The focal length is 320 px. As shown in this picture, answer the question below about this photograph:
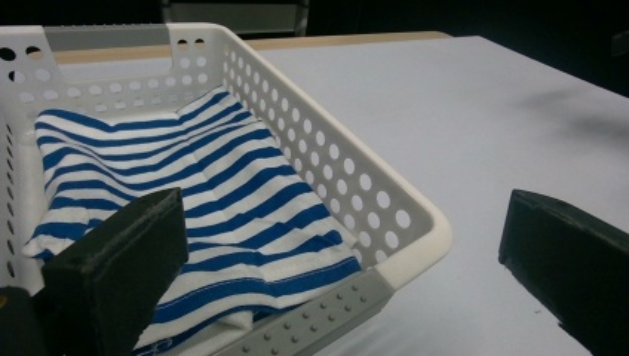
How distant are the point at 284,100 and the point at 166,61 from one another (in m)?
0.230

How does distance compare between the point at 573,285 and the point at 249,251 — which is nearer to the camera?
the point at 573,285

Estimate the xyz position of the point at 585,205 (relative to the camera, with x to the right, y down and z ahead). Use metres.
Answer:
(0.246, 0.025, 0.287)

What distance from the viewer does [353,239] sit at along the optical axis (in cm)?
18.3

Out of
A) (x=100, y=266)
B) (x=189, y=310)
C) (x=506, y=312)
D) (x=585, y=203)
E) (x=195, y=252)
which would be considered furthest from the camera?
(x=585, y=203)

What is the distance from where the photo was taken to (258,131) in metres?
0.221

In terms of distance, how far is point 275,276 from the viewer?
0.517 feet

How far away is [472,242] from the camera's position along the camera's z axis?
0.230 m

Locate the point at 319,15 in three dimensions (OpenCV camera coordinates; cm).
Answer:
(3.8, -91.3, 180.5)

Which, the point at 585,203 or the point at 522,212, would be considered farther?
the point at 585,203

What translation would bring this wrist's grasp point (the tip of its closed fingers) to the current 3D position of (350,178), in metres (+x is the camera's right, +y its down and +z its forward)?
(0.010, -0.006, 0.064)

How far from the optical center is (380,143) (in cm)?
31.4

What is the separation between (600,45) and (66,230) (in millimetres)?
885

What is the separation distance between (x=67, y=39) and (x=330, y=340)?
10.30 inches

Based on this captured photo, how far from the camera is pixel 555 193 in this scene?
0.966 feet

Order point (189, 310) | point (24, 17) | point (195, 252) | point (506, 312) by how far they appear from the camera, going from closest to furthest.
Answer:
point (189, 310), point (195, 252), point (506, 312), point (24, 17)

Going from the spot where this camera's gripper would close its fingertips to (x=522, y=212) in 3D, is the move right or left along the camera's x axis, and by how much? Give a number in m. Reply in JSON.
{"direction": "right", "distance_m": 0.040}

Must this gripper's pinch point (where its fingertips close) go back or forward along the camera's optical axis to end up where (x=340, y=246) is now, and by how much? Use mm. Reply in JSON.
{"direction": "forward", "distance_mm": 61}

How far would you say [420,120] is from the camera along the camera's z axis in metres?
0.360

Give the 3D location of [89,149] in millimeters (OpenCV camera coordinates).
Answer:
(-157, -20, 224)

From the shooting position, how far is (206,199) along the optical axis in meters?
0.200

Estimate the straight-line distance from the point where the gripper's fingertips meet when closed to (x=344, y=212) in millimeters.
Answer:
76

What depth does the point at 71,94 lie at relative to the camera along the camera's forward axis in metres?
0.241

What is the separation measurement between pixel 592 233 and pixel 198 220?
17.5 cm

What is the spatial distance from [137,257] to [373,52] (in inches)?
20.22

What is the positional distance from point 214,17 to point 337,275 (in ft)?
5.520

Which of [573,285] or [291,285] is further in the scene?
[291,285]
